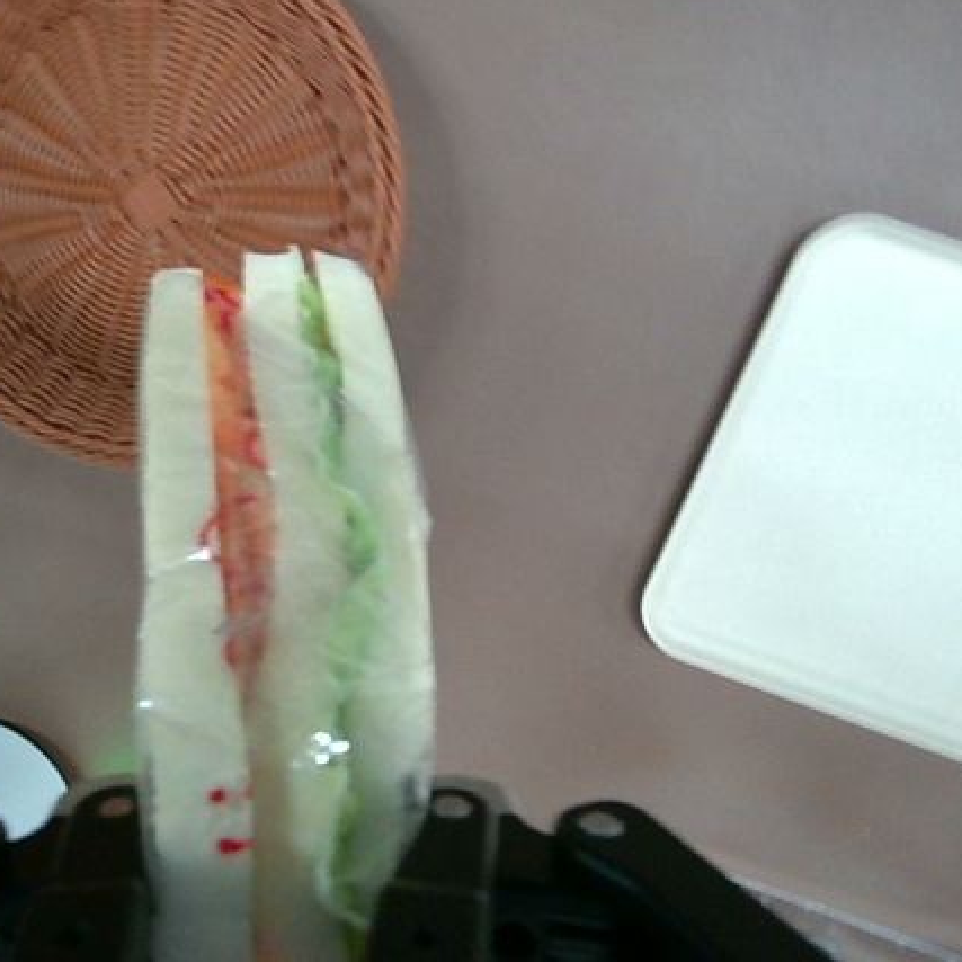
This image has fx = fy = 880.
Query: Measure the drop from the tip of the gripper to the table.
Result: about 35.6 cm
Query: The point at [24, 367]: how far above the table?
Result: about 3.2 cm
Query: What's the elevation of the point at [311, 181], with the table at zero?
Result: about 1.6 cm
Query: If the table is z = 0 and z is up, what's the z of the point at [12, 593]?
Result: about 0.0 cm
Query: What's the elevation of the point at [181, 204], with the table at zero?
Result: about 1.7 cm
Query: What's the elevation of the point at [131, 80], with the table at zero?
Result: about 1.5 cm
